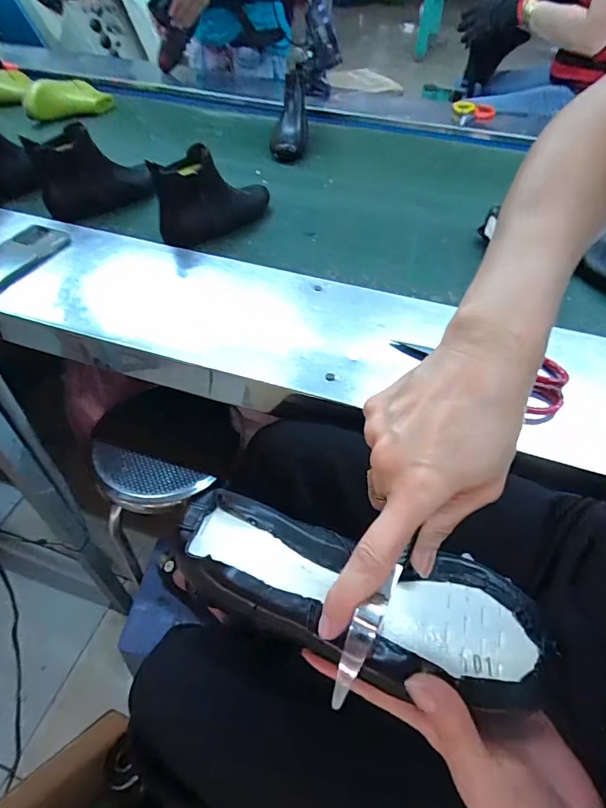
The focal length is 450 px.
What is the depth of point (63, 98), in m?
1.12
